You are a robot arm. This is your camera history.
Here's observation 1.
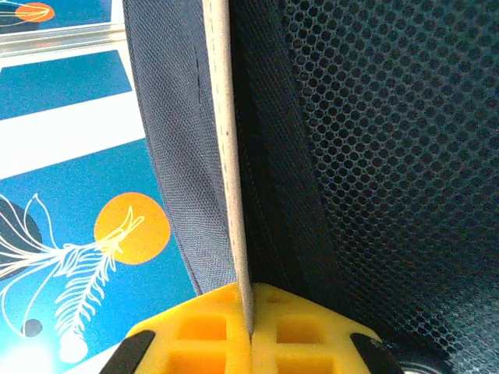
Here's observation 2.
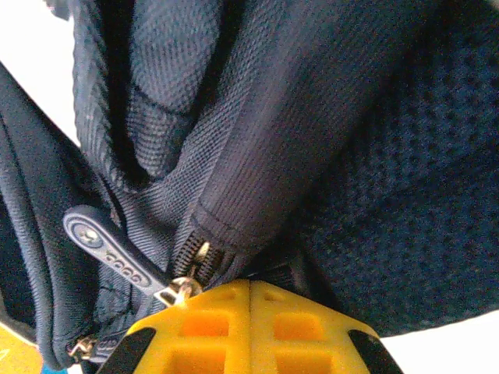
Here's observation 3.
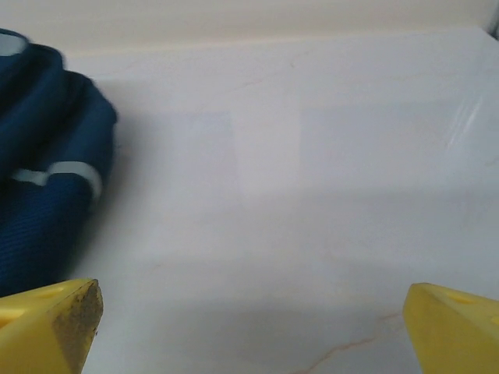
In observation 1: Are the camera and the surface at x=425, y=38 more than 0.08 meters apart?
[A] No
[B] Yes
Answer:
A
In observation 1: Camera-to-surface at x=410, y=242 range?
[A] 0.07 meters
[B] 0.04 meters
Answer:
A
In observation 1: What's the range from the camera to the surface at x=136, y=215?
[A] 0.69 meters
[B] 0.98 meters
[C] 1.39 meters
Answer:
A
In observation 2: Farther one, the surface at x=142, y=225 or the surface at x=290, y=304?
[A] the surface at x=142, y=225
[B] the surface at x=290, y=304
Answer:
A
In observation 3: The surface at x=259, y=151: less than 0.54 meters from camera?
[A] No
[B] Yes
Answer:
B
